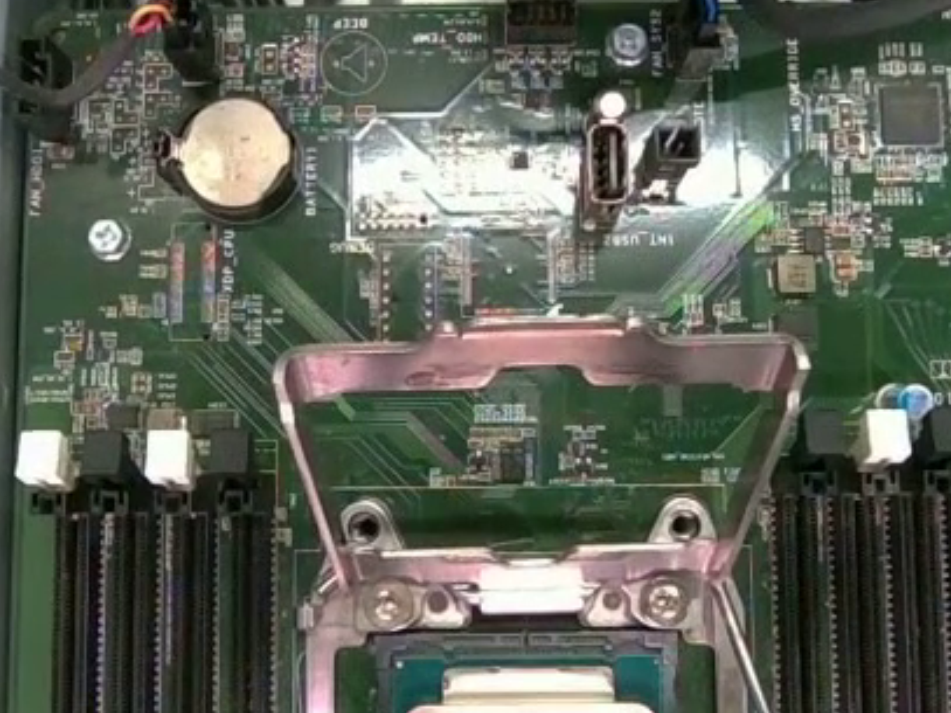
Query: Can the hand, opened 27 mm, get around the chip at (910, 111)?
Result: yes
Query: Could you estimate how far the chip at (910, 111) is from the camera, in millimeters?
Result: roughly 169 mm
